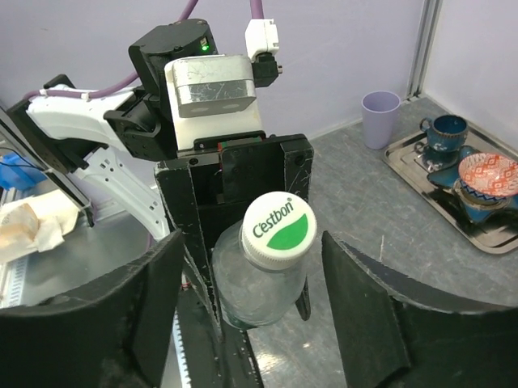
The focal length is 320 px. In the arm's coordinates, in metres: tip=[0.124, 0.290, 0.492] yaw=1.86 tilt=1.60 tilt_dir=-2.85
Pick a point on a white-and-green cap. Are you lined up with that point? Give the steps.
White-and-green cap: pixel (279, 221)
Going straight down, the gripper lands at: (253, 238)
Gap right in the image ≈ 0.014 m
Gap up in the image ≈ -0.002 m
Image right, in the arm's axes = (cos(yaw), sin(yaw)) = (cos(1.86), sin(1.86)) = (-0.285, 0.958)
Image up, in the arm's axes = (-sin(yaw), cos(yaw)) = (-0.958, -0.285)
Move = gap right × image right + gap up × image up = 0.014 × (-0.285, 0.958) + (-0.002) × (-0.958, -0.285) = (-0.002, 0.014) m
New position = tip + move = (0.124, 0.290) + (-0.002, 0.014) = (0.122, 0.304) m
Length of the move = √((-0.002)² + 0.014²) = 0.014 m
Lined up (within 0.02 m)? 0.014 < 0.02, so yes
